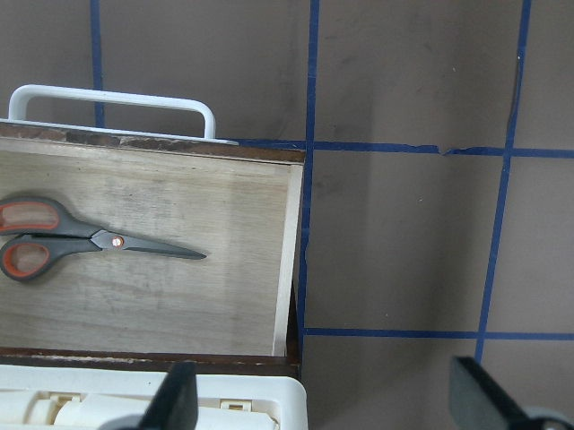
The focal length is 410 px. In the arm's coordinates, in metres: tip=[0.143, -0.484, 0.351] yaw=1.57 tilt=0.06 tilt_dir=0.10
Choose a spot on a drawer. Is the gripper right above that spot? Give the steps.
Drawer: pixel (288, 261)
Going straight down, the gripper lands at: (297, 219)
Gap right in the picture ≈ -0.012 m
Gap up in the picture ≈ -0.014 m
Picture right, in the arm's axes = (cos(yaw), sin(yaw)) = (cos(1.57), sin(1.57)) = (0.001, 1.000)
Picture up, in the arm's axes = (-sin(yaw), cos(yaw)) = (-1.000, 0.001)
Move = gap right · picture right + gap up · picture up = -0.012 · (0.001, 1.000) + (-0.014) · (-1.000, 0.001) = (0.014, -0.012) m
Goal = tip + move = (0.143, -0.484) + (0.014, -0.012) = (0.157, -0.496) m
Length of the move = √(0.014² + (-0.012)²) = 0.018 m
Lined up (within 0.02 m)? 0.018 < 0.02, so yes
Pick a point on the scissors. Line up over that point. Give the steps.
Scissors: pixel (80, 242)
Going straight down, the gripper lands at: (297, 219)
Gap right in the picture ≈ -0.197 m
Gap up in the picture ≈ 0.007 m (measured parallel to the ground, though from here the point appears below the landing spot)
Picture right, in the arm's axes = (cos(yaw), sin(yaw)) = (cos(1.57), sin(1.57)) = (0.001, 1.000)
Picture up, in the arm's axes = (-sin(yaw), cos(yaw)) = (-1.000, 0.001)
Move = gap right · picture right + gap up · picture up = -0.197 · (0.001, 1.000) + 0.007 · (-1.000, 0.001) = (-0.007, -0.197) m
Goal = tip + move = (0.143, -0.484) + (-0.007, -0.197) = (0.136, -0.681) m
Length of the move = √((-0.007)² + (-0.197)²) = 0.197 m
Lined up to begin with (within 0.02 m)? 0.197 ≥ 0.02, so no
